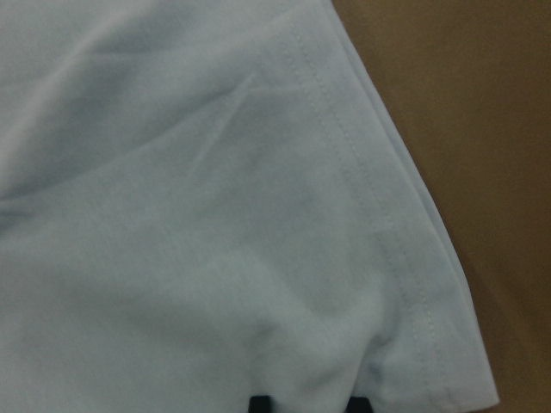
### Please report the distance between the lens and the stitched hem @ (379, 223).
0.148 meters

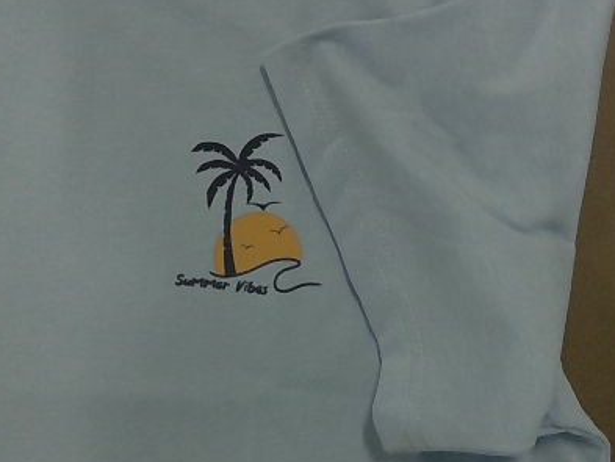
### Please report the distance between the lens and the folded sleeve @ (454, 249).
0.292 meters

